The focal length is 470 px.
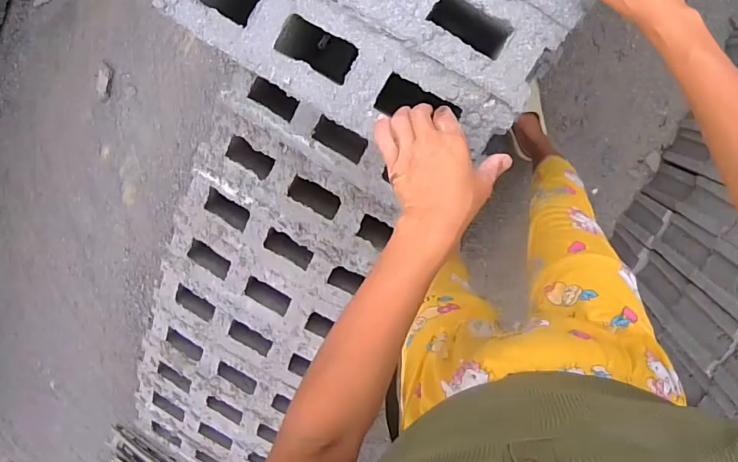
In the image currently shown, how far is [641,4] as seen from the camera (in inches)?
11.81

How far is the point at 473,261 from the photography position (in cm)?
121.1

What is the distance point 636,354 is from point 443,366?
0.185 m

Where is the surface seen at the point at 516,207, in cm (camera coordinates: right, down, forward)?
(37.2, -5.9, 114.7)

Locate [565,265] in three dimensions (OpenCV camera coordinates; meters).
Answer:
(0.242, 0.046, 0.550)

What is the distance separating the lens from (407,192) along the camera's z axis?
0.384m

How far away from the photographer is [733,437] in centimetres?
13.9

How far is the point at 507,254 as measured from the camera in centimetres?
119.5

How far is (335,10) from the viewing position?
41.5 cm

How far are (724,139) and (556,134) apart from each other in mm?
843

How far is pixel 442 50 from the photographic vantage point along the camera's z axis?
1.358 ft

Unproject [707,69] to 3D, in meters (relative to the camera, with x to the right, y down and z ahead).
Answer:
(0.242, -0.118, 0.264)

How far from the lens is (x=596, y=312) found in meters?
0.478

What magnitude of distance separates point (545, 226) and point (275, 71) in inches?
16.38

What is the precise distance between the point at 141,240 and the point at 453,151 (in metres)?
1.299

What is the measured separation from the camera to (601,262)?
534 millimetres
